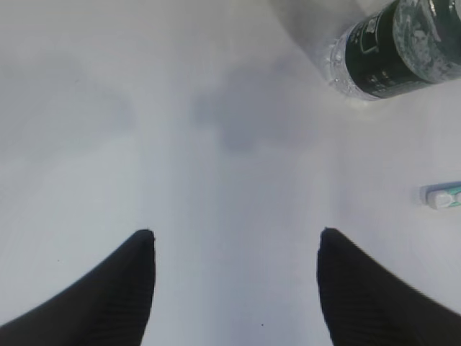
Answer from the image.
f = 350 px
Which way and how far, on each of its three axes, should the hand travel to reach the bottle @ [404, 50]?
0.094 meters to the right, then 0.059 meters up, then 0.108 meters forward

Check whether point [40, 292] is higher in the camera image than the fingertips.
no

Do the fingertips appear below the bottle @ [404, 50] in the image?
yes

